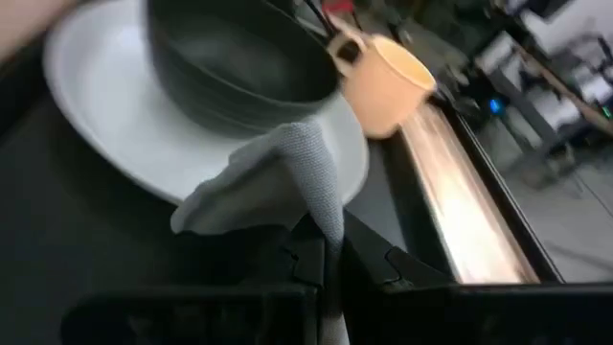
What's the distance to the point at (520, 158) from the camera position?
2.685 meters
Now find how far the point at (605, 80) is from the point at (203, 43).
3.065 meters
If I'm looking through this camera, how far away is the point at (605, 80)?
2.241 meters
